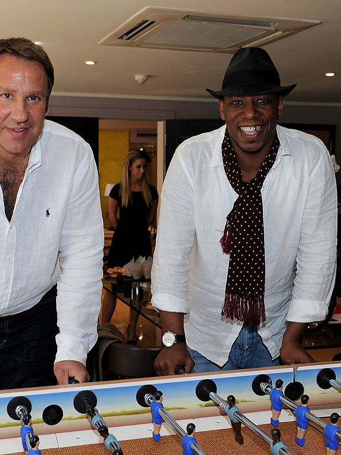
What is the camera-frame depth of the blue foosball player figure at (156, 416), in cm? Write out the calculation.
Opposite edges: (155, 391), (158, 441)
True size across the line of sight ≈ 10.8 cm
Size in the image = √((158 − 155)² + (441 − 391)²) = 50 px
Focal length ≈ 580 px
Distance from the camera = focal length × true size ÷ size in the image = 580 × 10.8 ÷ 50 = 125.3 cm
